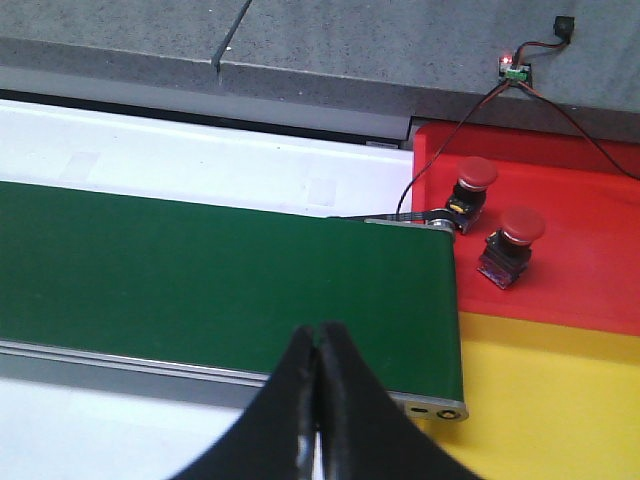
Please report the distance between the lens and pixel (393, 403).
That's 0.080 m.
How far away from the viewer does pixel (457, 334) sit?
0.365 m, roughly.
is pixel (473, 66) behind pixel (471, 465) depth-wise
yes
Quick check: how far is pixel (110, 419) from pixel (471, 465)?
The distance is about 0.277 m.
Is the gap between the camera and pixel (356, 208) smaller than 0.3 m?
no
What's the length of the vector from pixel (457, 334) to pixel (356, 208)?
I get 0.206 m.
